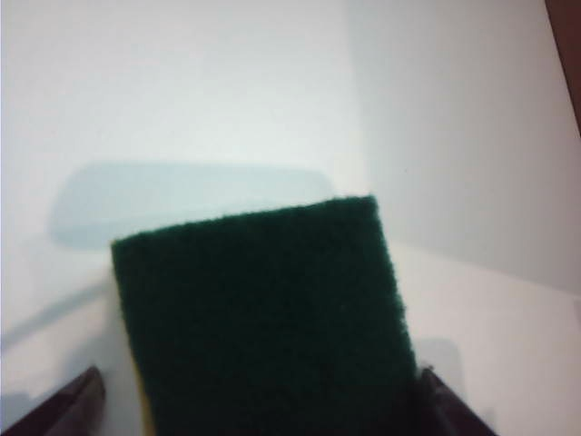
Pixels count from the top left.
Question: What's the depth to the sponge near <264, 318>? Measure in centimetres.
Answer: ~9.7cm

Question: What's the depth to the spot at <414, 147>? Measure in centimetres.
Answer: ~16.1cm

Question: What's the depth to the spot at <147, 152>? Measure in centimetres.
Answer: ~12.1cm

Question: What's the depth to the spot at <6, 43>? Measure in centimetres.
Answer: ~11.3cm

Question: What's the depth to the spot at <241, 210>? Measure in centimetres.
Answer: ~12.8cm

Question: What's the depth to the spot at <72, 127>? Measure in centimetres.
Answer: ~11.5cm

